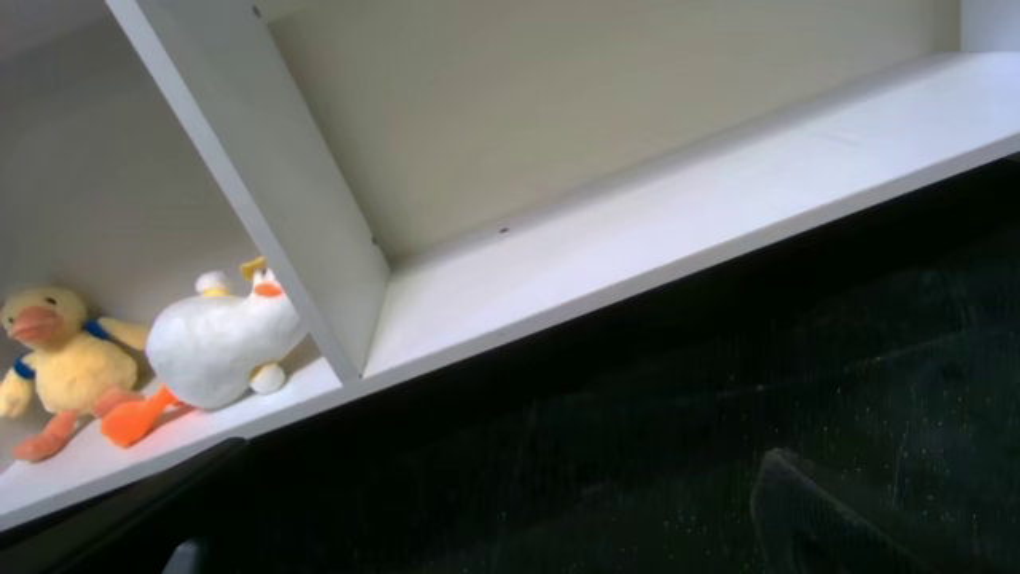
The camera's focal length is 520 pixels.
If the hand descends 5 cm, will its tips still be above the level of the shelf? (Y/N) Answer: Y.
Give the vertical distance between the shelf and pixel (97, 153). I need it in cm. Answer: 17.8
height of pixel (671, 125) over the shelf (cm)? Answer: 2.6
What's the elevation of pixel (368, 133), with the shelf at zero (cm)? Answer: 11.3
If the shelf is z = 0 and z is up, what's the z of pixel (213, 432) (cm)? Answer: 0.0
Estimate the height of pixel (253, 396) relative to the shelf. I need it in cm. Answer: 0.0
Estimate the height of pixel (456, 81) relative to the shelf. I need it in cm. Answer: 12.4
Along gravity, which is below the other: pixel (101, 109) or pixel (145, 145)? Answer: pixel (145, 145)
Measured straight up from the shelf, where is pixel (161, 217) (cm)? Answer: 11.6
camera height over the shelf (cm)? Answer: 15.4
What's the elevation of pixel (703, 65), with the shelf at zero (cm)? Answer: 6.3
